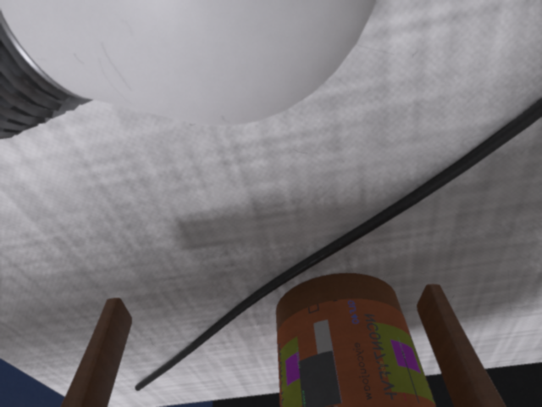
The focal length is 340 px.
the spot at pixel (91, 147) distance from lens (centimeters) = 11.9
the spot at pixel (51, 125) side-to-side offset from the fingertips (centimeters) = left by 7.3
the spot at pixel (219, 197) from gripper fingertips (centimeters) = 4.5
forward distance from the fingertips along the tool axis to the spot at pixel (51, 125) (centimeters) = 3.4
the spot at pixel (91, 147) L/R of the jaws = left
